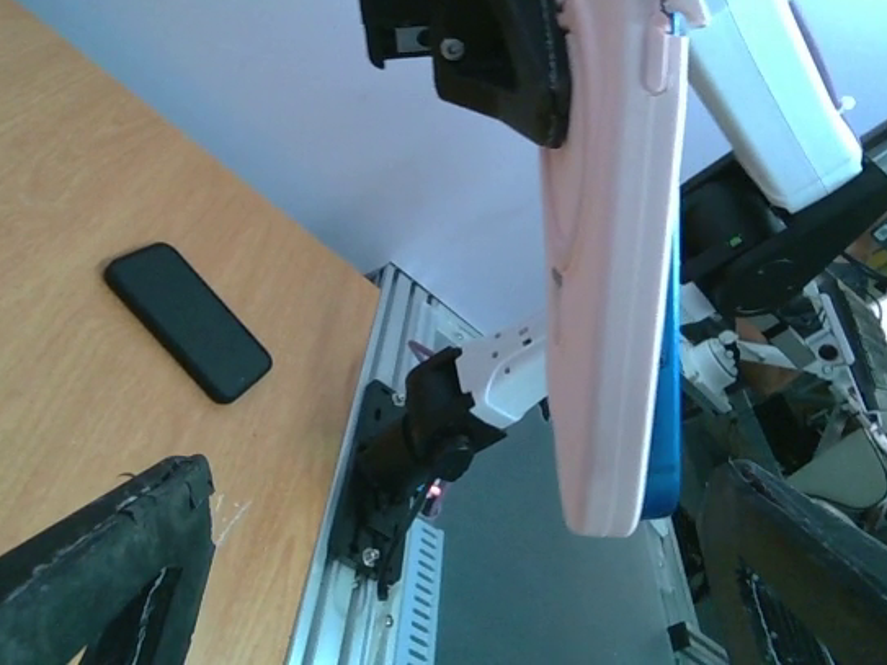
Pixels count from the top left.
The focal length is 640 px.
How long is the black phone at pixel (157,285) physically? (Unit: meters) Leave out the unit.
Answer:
0.15
